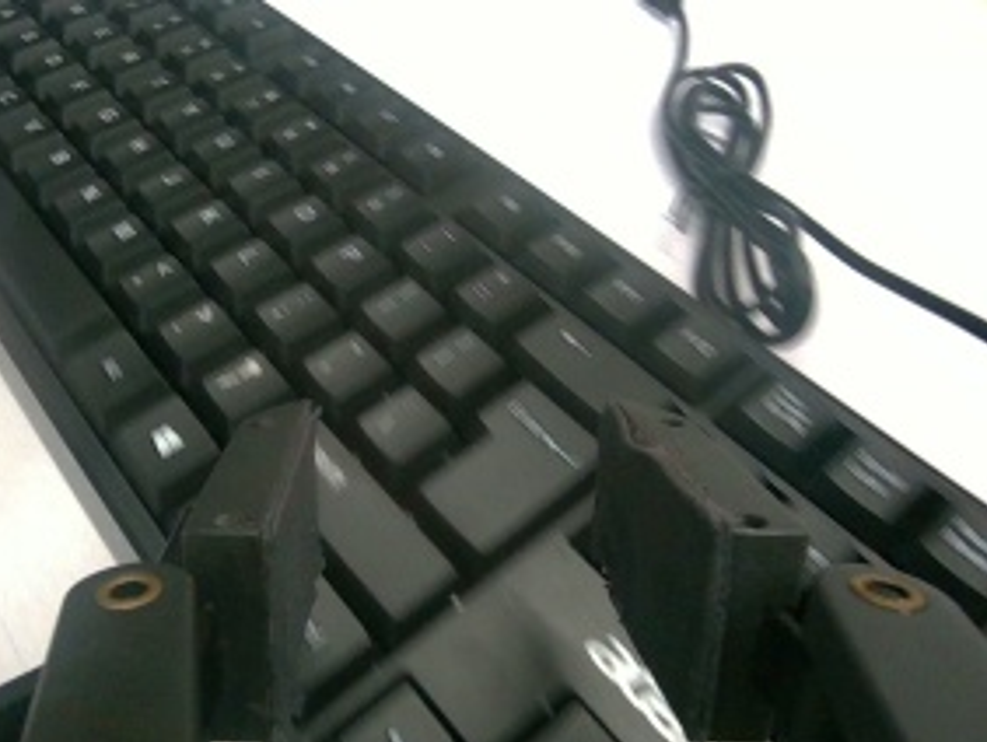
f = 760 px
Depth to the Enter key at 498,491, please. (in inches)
~5.5 in.
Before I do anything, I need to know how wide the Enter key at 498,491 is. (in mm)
~20 mm.
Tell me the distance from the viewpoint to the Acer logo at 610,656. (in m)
~0.126 m.
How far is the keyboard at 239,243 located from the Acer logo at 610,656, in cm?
~12.4 cm.
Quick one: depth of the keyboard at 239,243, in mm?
~183 mm.
